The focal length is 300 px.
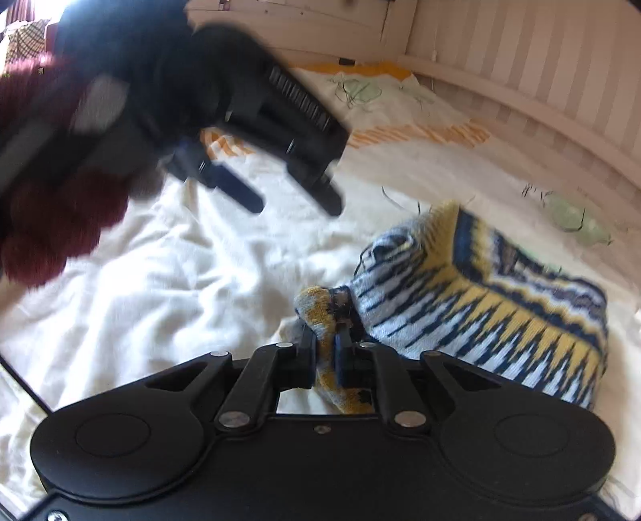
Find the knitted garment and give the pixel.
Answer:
[481,309]

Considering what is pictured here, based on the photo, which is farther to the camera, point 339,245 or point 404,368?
point 339,245

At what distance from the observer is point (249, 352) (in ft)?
0.520

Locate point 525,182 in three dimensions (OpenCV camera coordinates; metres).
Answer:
(0.494, -0.196, 0.598)

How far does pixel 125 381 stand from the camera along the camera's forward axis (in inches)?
4.75

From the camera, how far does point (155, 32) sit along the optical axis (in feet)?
0.229

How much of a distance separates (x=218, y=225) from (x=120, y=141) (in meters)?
0.164

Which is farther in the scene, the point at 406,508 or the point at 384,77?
the point at 384,77

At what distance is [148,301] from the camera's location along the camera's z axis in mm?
166

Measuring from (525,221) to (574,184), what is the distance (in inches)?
26.57

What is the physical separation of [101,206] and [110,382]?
9.0cm

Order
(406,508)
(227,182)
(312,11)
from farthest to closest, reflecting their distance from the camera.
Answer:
(312,11), (227,182), (406,508)

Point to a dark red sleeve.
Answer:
(52, 225)

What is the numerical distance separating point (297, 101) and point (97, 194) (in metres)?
0.086

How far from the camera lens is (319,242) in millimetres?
258

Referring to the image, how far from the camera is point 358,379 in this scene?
0.093m

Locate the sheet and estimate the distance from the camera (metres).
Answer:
[160, 281], 0.184 metres

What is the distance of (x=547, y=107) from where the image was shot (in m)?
0.712

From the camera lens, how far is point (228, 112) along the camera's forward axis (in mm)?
105

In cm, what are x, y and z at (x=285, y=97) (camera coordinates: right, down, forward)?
(-1.4, -6.1, 9.8)
